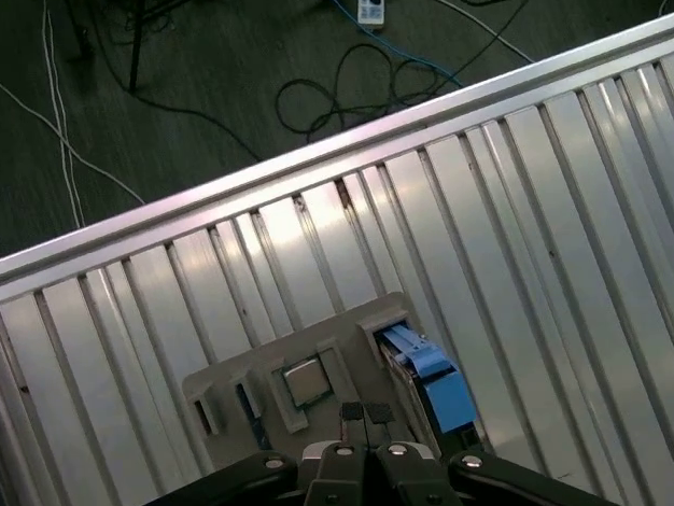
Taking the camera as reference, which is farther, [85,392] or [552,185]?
[552,185]

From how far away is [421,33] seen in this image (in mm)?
1263

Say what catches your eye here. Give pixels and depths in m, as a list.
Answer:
- holder plate (349, 329): 0.368 m
- disk (424, 374): 0.213 m

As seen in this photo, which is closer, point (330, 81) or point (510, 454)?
point (510, 454)

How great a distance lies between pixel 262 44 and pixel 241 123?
9.39 inches

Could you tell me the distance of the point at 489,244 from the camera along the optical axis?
0.386 m

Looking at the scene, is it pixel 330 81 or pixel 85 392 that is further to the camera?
pixel 330 81

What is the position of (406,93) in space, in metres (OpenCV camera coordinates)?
(0.203, -0.467, 1.250)

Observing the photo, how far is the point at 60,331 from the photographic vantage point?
0.367 m

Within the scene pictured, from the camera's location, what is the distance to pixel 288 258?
378 millimetres

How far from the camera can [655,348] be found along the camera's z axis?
38.7 centimetres

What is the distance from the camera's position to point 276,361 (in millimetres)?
361

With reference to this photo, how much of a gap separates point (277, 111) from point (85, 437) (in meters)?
1.034

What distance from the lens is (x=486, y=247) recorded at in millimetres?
386

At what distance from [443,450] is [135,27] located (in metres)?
1.300

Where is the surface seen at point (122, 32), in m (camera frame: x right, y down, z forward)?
(-0.615, -0.631, 1.216)

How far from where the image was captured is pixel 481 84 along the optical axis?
0.390 meters

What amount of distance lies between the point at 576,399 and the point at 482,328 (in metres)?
0.108
